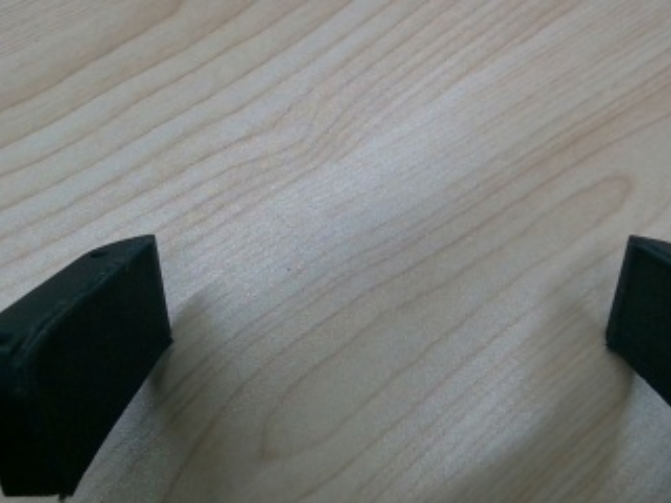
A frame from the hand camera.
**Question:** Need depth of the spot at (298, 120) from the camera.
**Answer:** About 12 cm

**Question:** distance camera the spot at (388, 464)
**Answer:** About 9 cm

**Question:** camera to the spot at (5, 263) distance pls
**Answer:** About 11 cm

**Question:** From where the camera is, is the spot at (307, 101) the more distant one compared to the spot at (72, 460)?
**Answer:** Yes

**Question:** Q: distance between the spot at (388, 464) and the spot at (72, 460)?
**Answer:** About 5 cm

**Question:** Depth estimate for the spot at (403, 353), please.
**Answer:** About 10 cm

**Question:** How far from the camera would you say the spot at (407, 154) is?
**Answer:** About 12 cm

